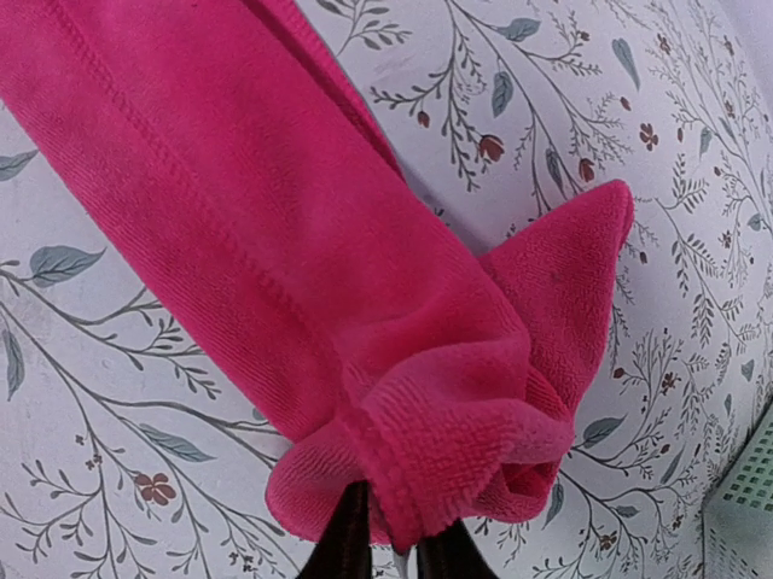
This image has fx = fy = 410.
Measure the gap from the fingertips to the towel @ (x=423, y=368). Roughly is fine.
Around 3 centimeters.
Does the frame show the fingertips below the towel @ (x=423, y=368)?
Yes.
